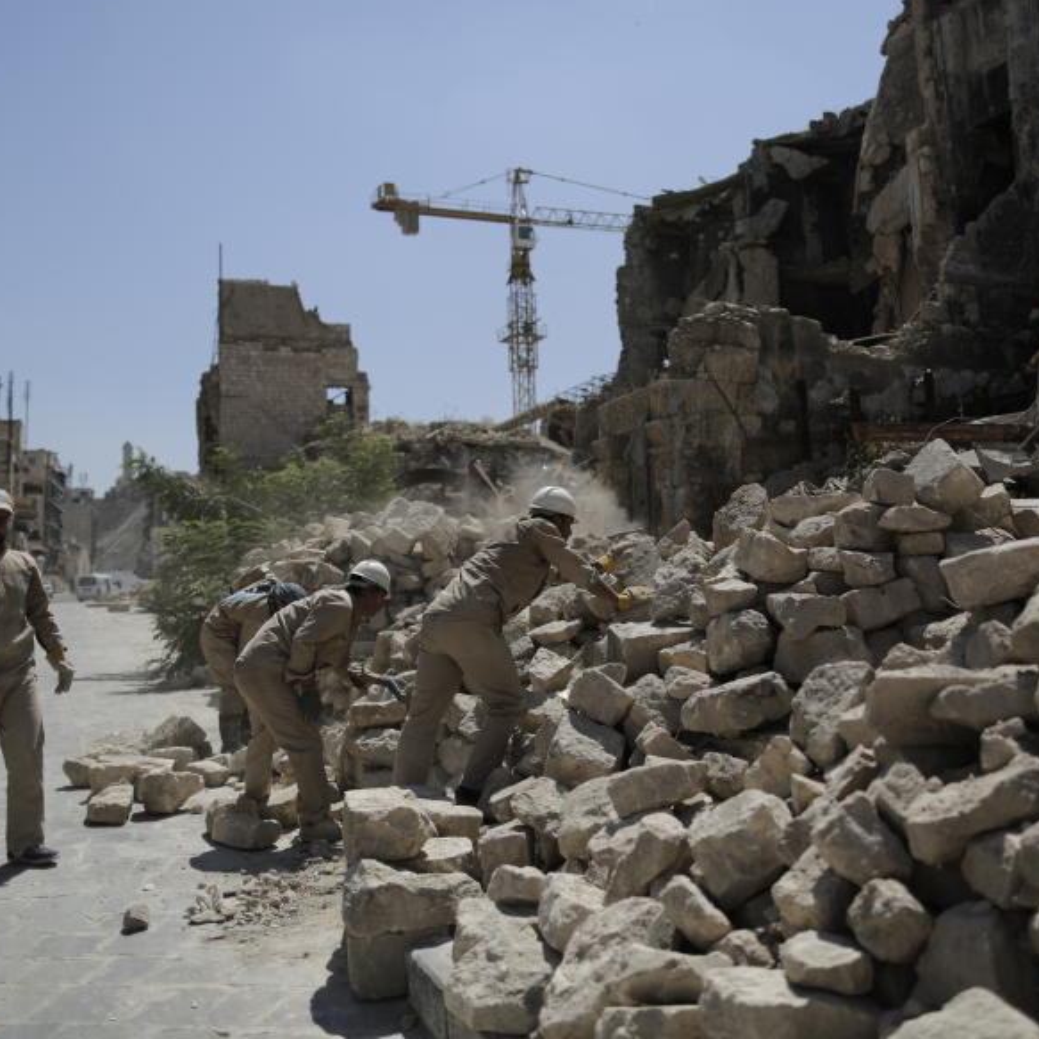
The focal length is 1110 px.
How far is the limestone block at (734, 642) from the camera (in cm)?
463.3
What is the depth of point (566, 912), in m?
3.59
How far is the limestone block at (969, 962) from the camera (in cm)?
247.9
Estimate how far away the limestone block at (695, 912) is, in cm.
312.1
